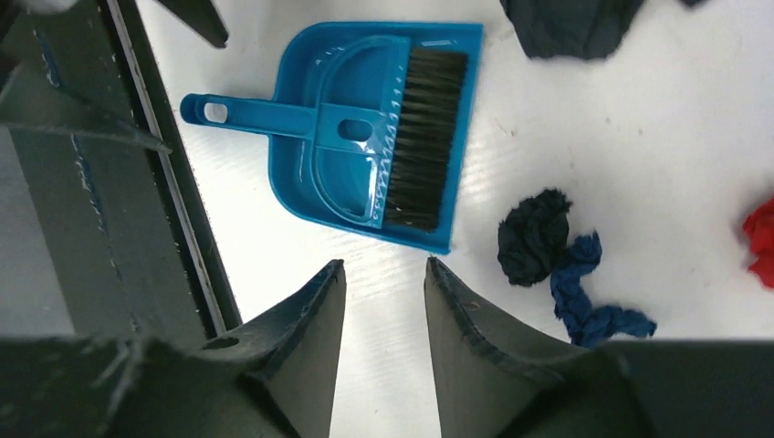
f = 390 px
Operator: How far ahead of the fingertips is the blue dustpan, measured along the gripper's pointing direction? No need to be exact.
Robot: 108 mm in the pointing direction.
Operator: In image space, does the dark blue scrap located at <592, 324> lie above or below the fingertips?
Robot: The dark blue scrap located at <592, 324> appears below the fingertips in the photo.
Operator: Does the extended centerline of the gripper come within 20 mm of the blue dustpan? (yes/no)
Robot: No
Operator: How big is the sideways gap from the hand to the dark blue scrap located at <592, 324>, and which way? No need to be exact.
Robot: Estimate: 110 mm right.
